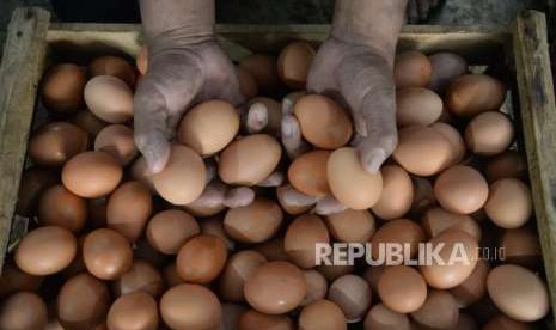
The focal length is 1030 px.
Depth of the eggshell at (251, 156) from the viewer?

The eggshell at (251, 156) sits about 35.9 in away.

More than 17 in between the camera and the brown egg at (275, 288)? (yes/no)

yes

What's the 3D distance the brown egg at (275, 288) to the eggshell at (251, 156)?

~4.8 in

